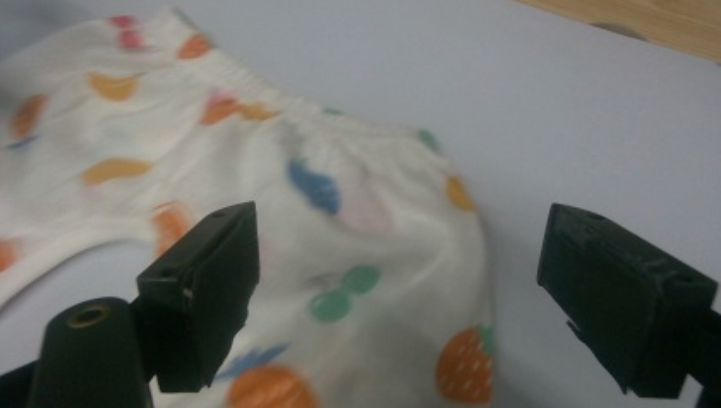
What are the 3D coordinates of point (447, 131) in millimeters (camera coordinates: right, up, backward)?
(42, 35, -181)

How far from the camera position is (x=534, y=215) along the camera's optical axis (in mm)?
158

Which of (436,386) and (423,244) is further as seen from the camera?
(423,244)

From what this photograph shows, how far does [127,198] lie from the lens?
0.169 metres

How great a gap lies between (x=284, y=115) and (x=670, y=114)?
18.9 centimetres

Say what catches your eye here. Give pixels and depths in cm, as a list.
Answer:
- cloth (359, 230): 15.8 cm

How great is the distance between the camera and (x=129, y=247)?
6.29 inches

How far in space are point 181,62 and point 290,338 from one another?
0.171 meters

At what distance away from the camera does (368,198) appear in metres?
0.166

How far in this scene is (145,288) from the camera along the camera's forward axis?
0.200 feet

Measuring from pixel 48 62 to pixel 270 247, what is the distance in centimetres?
19.2

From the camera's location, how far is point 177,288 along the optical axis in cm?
6.1

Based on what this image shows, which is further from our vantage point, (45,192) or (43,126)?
(43,126)

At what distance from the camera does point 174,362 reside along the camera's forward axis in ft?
0.210

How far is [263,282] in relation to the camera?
0.492ft

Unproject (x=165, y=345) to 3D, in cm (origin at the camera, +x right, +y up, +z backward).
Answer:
(-3.3, -2.4, -6.3)

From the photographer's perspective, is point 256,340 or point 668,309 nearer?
point 668,309

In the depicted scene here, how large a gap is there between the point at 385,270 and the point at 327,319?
0.030 m
